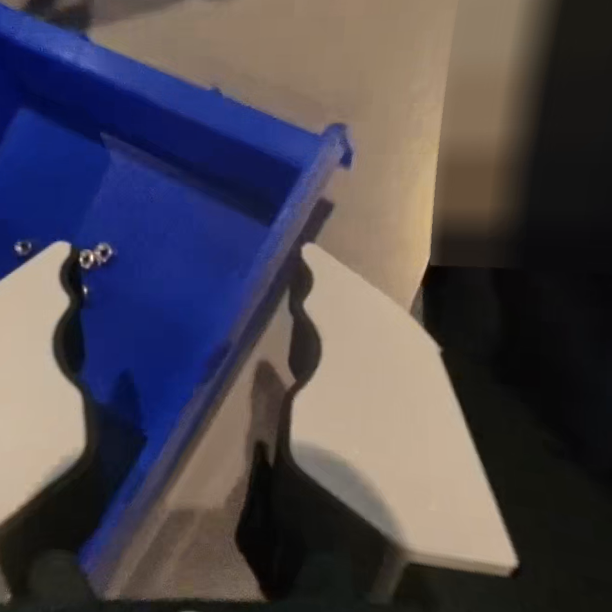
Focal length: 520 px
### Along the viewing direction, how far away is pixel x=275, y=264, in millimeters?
Looks like 182 mm.

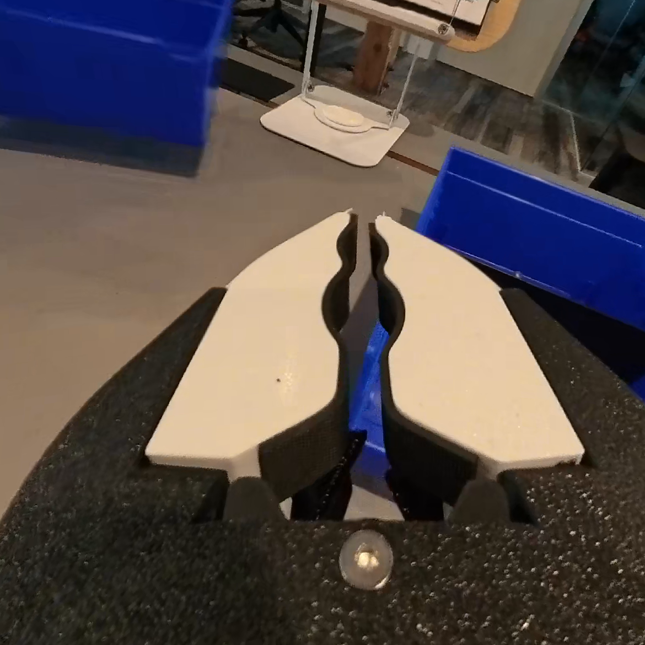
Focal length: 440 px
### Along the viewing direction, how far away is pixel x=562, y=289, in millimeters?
Looks like 442 mm.

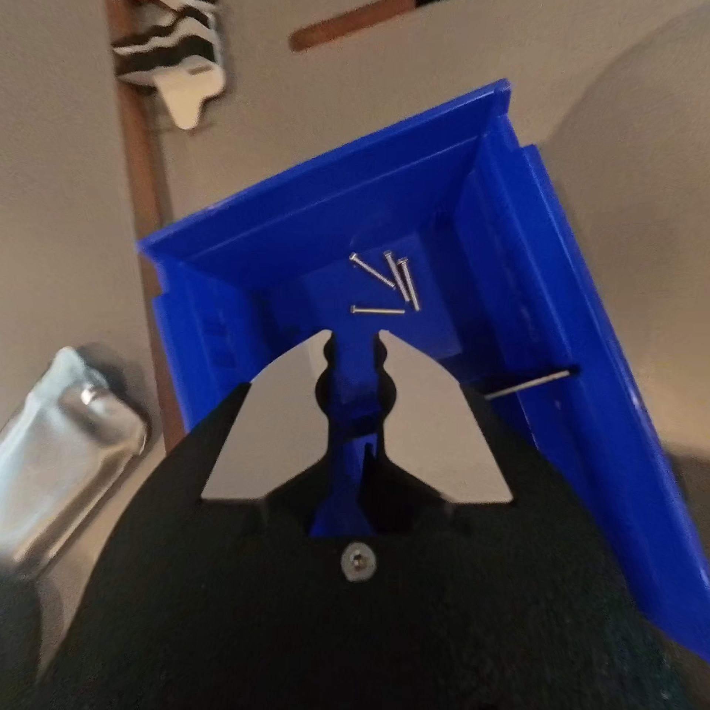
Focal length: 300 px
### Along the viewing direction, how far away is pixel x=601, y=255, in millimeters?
Looks like 224 mm.

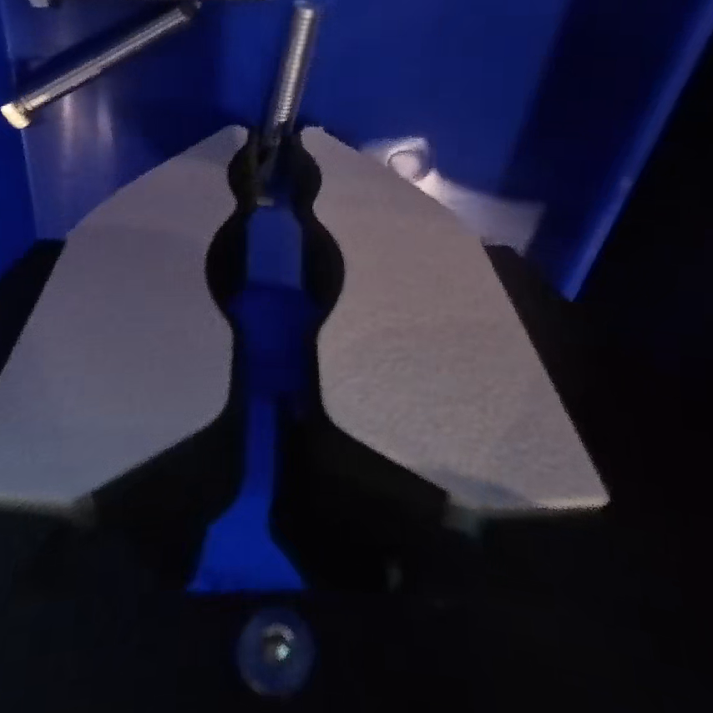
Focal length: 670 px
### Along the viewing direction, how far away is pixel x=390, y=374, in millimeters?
Looks like 81 mm.

